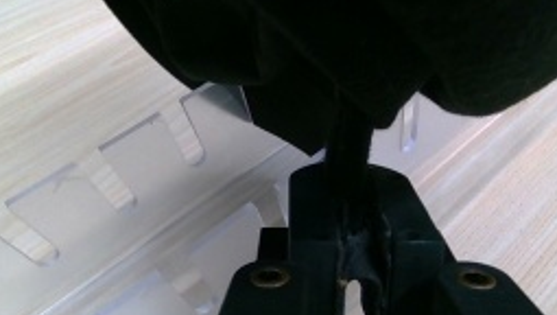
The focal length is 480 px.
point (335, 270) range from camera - 3 inches
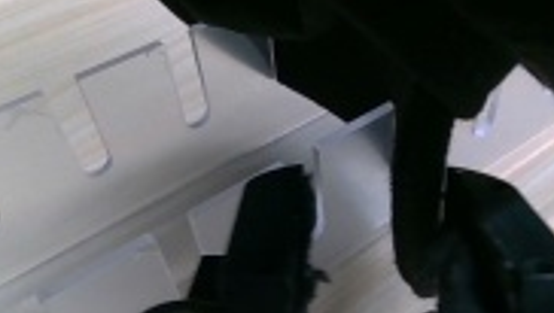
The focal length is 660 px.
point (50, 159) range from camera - 8 inches
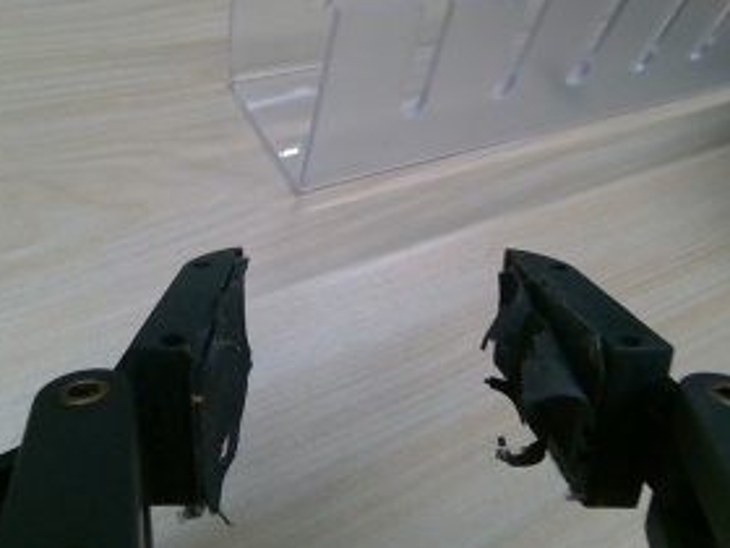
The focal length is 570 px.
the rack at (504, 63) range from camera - 7 inches
